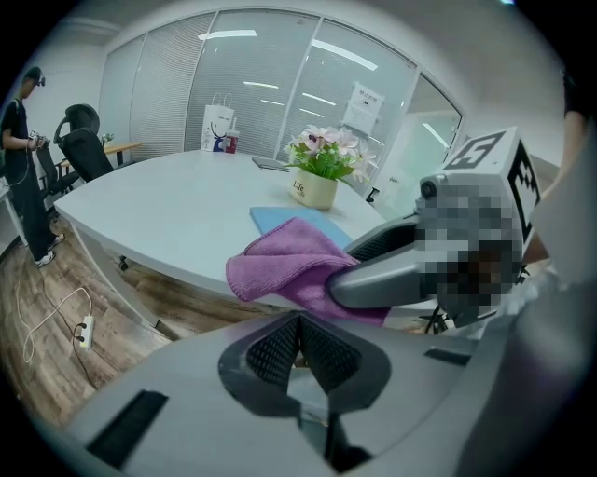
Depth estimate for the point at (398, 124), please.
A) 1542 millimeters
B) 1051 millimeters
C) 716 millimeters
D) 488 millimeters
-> B
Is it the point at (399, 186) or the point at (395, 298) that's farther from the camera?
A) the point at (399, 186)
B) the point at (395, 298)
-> A
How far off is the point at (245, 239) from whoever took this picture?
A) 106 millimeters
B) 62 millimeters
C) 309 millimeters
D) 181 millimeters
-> D
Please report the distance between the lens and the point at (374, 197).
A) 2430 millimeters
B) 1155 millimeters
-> A
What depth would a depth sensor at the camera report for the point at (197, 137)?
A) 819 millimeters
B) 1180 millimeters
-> B
